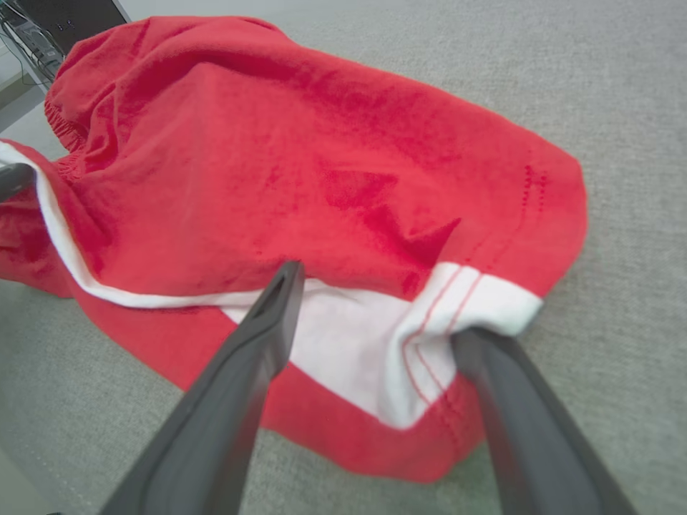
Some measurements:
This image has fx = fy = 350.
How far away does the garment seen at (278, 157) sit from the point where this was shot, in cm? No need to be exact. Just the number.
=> 14
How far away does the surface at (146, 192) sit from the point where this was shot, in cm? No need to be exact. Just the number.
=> 17
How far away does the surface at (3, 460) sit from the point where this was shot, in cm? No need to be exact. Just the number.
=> 15
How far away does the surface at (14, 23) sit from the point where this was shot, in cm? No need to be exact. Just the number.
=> 180
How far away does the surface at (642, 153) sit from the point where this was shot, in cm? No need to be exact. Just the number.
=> 12
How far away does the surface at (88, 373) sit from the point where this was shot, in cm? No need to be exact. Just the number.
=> 16
